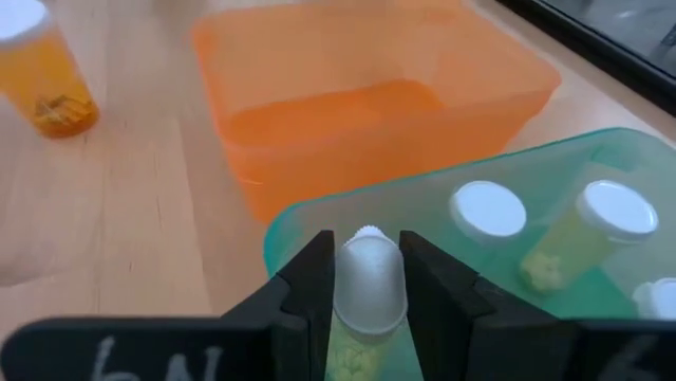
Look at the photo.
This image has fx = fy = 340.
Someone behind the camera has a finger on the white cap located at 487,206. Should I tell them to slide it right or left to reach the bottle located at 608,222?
Right

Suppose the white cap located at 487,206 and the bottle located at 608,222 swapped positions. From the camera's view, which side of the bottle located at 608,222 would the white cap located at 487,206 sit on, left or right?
Right

